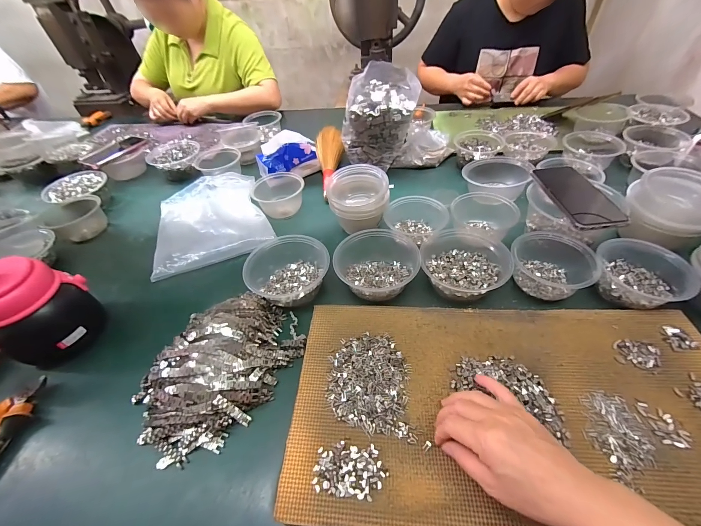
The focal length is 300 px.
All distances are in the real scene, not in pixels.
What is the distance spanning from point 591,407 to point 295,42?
1.98 metres

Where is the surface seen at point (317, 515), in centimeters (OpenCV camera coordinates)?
(-3.3, 25.3, 29.6)

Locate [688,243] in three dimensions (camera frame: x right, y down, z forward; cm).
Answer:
(53.7, -3.1, 47.0)

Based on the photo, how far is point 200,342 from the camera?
1.294 feet

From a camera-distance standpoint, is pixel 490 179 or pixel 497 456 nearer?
pixel 497 456

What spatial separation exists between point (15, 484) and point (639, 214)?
93.2 centimetres

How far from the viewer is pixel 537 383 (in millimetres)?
363

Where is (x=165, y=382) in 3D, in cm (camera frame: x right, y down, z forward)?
(-23.4, 15.1, 37.3)

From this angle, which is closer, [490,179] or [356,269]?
[356,269]

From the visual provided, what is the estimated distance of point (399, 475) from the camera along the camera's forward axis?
0.31 meters

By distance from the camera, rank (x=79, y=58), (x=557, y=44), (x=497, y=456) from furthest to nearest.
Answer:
(x=79, y=58) > (x=557, y=44) > (x=497, y=456)

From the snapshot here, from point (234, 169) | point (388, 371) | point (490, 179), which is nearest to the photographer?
point (388, 371)

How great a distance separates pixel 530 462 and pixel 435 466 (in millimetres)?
109

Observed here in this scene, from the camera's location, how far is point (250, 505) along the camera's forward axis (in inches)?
12.30

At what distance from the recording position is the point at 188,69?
3.434ft

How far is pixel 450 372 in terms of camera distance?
0.39 metres

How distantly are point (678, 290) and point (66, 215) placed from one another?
1.13 m

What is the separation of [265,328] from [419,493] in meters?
0.28

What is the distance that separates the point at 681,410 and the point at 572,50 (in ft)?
3.50

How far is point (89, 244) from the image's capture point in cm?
63.4

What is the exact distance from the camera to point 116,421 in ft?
1.24

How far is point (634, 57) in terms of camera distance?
3.646 ft

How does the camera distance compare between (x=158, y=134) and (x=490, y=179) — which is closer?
(x=490, y=179)
